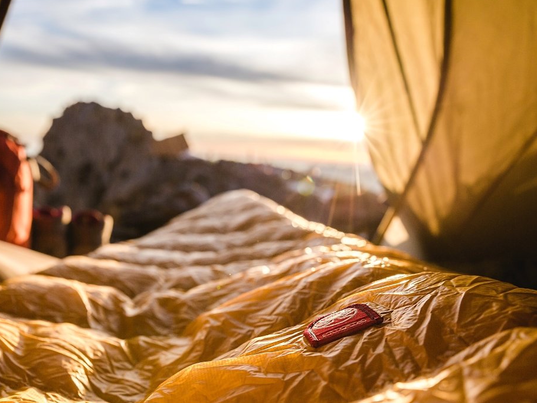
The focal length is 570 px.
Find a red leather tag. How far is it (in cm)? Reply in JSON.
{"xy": [341, 324], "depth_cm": 49.3}
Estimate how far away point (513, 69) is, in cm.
88.2
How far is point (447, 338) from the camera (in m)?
0.456
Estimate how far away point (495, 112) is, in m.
0.938
